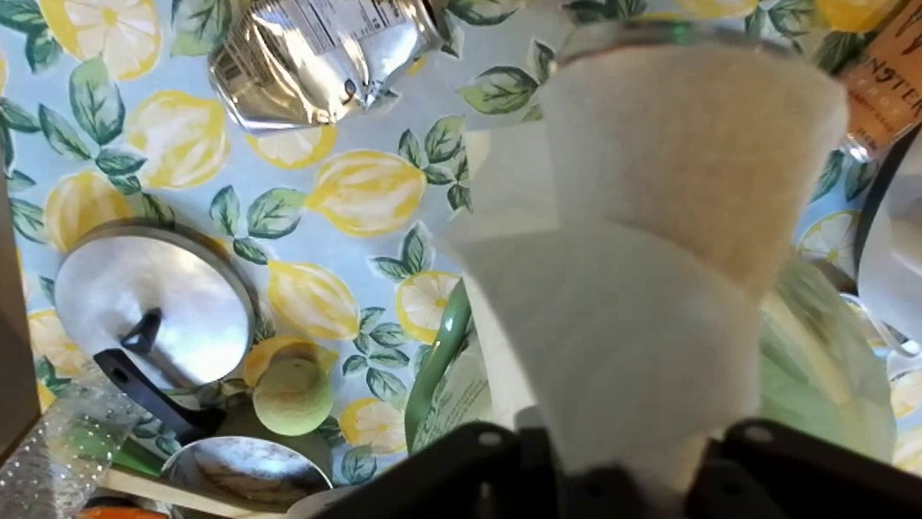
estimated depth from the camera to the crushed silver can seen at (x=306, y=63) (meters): 0.405
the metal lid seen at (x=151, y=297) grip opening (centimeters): 10.4
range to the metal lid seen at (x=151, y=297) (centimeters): 50.9
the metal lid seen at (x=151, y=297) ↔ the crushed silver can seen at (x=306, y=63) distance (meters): 0.234
